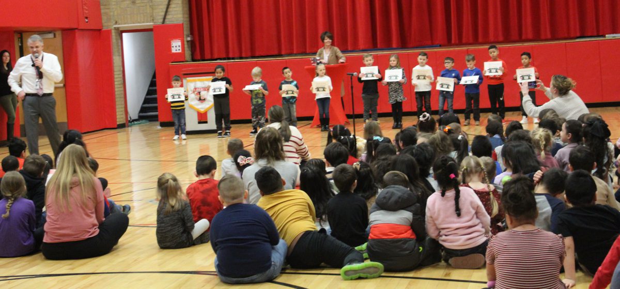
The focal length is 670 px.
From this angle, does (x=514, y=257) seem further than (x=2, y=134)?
No

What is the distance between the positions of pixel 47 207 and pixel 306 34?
11.4m

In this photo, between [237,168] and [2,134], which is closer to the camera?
[237,168]

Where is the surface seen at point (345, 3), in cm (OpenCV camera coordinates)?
(84, -331, 1586)

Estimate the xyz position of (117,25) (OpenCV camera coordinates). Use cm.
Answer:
(-456, -283, 1598)

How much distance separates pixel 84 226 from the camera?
5355mm

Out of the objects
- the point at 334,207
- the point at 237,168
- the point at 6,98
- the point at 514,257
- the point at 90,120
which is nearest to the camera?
the point at 514,257

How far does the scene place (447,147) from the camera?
6.23m

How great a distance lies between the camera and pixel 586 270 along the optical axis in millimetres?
4309

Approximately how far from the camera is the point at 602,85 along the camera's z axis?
1437 cm

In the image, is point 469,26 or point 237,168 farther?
point 469,26

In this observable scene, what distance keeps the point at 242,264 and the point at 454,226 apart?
147 centimetres

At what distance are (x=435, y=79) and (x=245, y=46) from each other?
4.72m

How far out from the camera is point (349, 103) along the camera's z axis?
1545 centimetres

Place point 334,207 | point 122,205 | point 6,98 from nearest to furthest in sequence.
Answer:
1. point 334,207
2. point 122,205
3. point 6,98

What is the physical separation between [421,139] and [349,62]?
29.5 ft

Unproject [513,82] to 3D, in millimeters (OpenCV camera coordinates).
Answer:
(4404, -1332, 14602)

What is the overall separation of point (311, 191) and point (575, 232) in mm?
2084

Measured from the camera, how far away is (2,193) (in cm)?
548

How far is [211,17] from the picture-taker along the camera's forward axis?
54.5 ft

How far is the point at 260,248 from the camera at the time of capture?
453 cm

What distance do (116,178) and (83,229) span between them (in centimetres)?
409

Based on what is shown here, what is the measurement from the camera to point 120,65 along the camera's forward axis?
16188 millimetres
